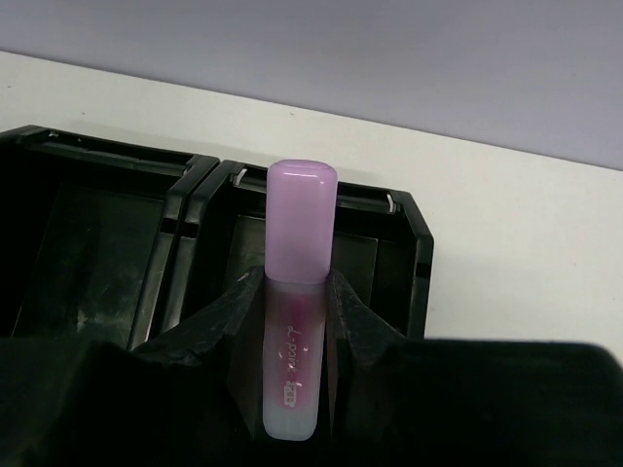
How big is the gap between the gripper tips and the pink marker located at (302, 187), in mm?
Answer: About 38 millimeters from the pink marker located at (302, 187).
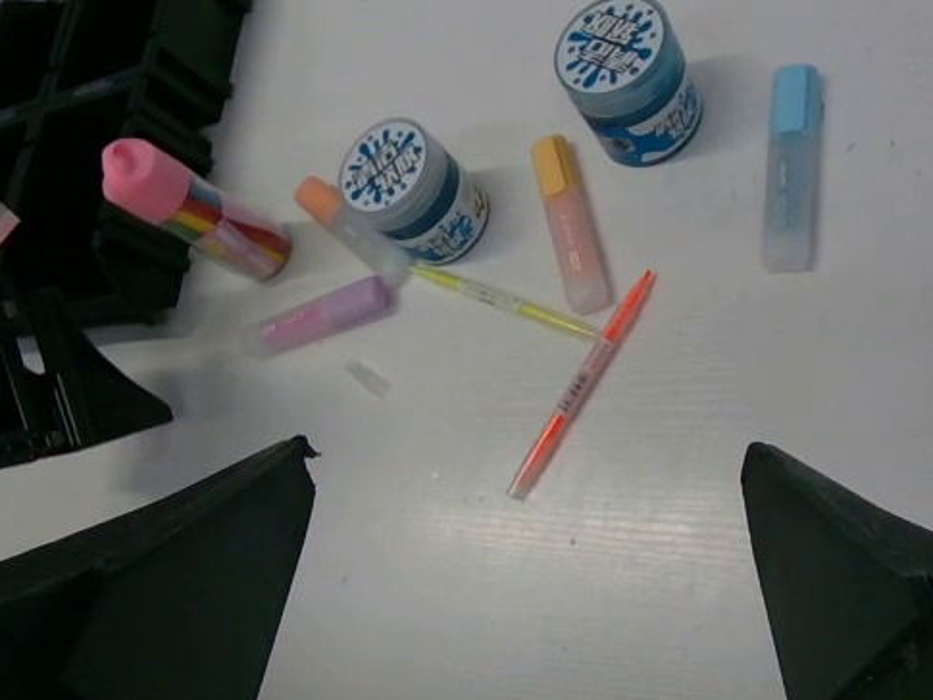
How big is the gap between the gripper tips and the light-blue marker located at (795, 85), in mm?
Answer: About 327 millimeters from the light-blue marker located at (795, 85).
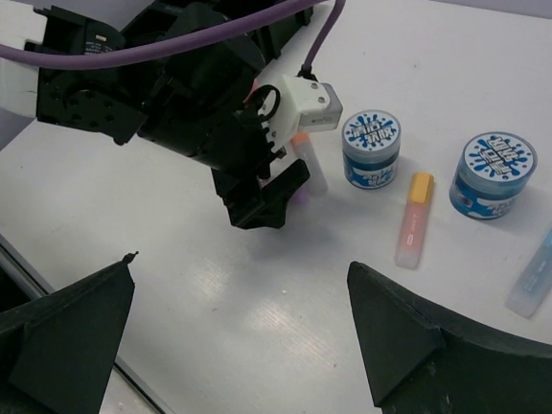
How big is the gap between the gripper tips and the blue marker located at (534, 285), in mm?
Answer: About 342 millimeters from the blue marker located at (534, 285).
